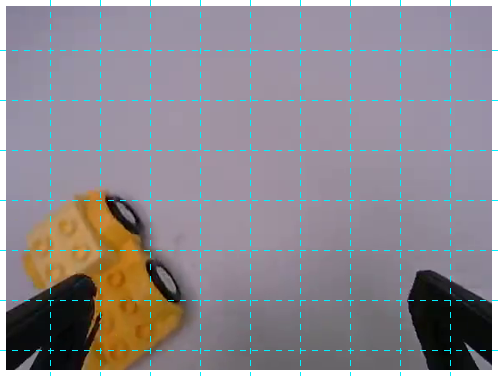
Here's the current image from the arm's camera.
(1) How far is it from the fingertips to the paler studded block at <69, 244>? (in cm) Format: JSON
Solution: {"value_cm": 12.1}
